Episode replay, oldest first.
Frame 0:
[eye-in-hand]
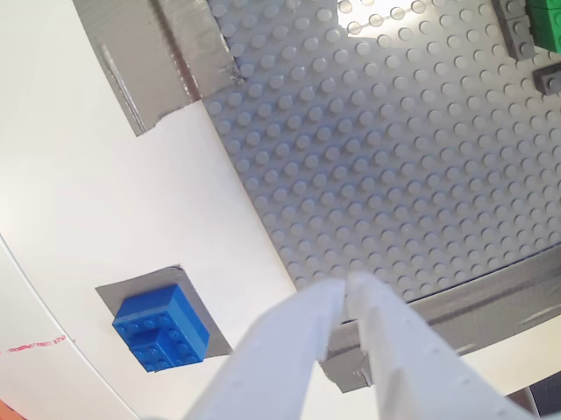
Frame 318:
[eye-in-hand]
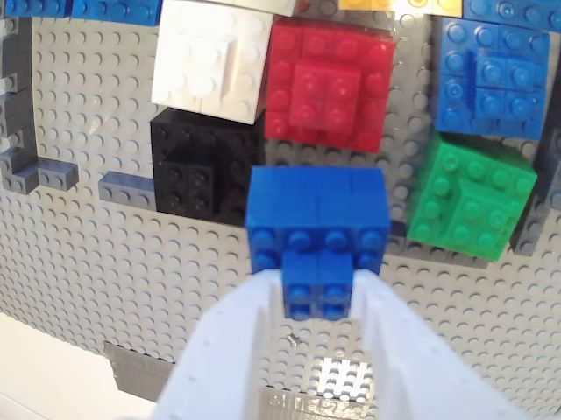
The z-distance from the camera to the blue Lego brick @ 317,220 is 4.5 inches.
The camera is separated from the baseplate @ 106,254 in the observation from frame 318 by 7.7 inches.
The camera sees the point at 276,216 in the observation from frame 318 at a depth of 4.5 inches.
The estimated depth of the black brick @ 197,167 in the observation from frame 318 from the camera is 5.2 inches.
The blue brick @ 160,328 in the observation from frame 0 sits 7.5 inches from the camera.
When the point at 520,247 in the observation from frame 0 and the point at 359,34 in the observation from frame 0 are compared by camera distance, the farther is the point at 520,247 in the observation from frame 0.
